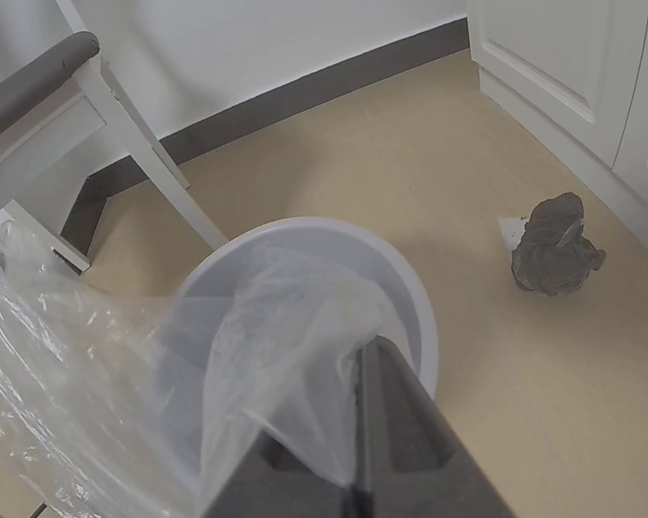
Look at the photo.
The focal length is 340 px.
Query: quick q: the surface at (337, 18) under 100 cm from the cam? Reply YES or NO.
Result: YES.
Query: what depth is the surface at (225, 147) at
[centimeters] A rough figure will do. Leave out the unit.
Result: 88
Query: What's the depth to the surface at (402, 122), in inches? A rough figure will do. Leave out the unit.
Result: 27
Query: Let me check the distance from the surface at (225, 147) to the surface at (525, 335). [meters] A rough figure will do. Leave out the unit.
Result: 0.82
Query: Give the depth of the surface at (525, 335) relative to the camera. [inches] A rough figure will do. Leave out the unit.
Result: 16
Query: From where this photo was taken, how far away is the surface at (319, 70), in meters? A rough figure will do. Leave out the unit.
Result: 0.76
